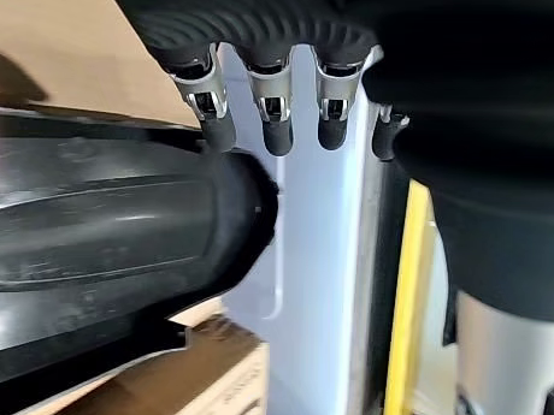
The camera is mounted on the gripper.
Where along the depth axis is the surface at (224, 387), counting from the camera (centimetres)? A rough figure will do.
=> 28 cm
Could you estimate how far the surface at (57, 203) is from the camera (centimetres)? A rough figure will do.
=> 20 cm
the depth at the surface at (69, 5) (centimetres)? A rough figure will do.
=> 21 cm
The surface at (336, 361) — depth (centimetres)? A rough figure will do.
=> 36 cm
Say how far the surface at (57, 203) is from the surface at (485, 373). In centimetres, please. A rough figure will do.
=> 21 cm
